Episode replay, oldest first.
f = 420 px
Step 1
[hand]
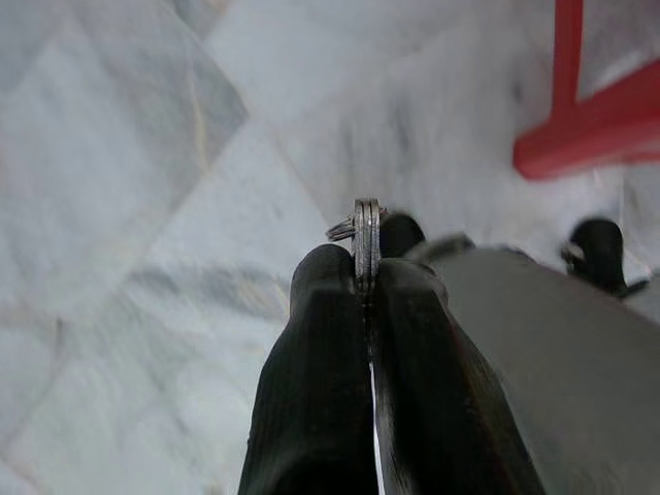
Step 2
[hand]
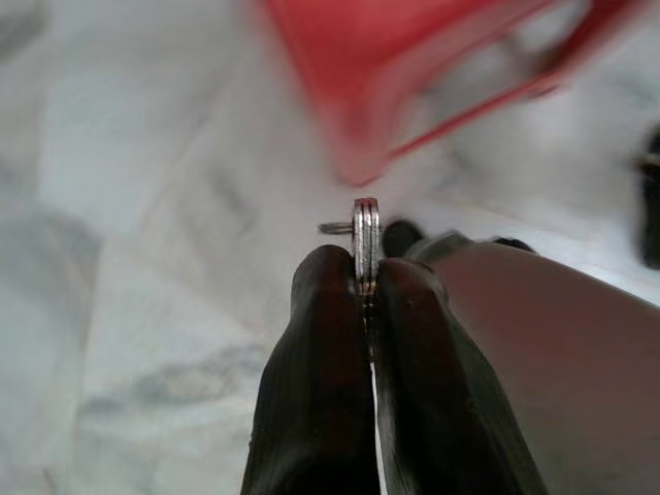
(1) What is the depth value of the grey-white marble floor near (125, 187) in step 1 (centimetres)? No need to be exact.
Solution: Approximately 64 centimetres
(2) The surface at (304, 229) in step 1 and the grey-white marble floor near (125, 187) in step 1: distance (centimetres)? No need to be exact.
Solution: Approximately 29 centimetres
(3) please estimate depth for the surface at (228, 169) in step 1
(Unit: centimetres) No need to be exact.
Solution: Approximately 63 centimetres
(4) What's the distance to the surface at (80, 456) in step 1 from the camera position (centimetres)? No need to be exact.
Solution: Approximately 69 centimetres
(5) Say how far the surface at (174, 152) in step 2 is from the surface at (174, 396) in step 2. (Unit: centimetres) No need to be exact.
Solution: Approximately 37 centimetres
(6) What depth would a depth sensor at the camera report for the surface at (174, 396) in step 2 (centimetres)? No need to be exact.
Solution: Approximately 63 centimetres
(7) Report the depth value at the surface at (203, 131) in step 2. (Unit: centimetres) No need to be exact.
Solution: Approximately 58 centimetres
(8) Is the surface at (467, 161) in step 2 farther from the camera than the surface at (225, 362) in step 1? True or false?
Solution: False
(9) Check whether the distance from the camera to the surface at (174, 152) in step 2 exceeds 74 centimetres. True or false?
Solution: False
